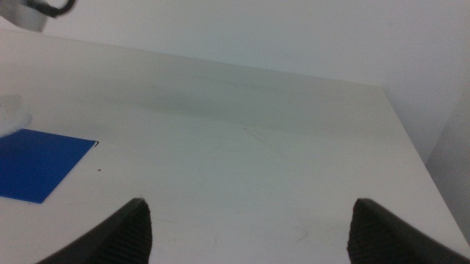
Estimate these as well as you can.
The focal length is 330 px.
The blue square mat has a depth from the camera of 34.5 cm.
